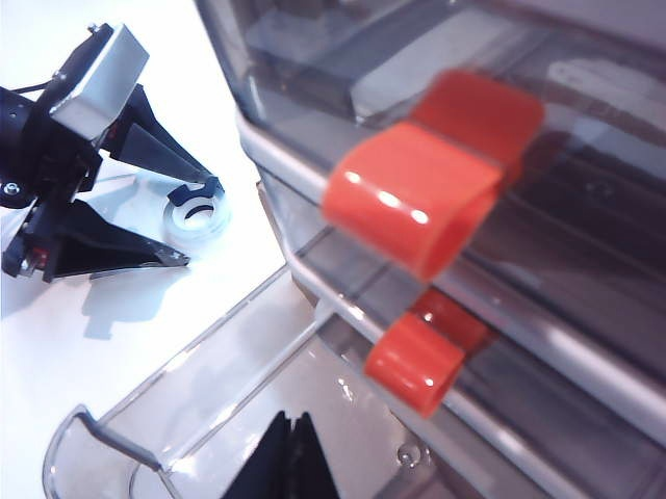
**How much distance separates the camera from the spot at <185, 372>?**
280 mm.

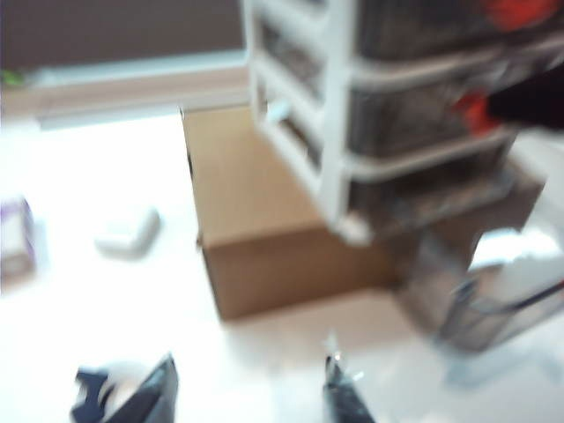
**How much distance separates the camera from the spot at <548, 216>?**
380 mm.

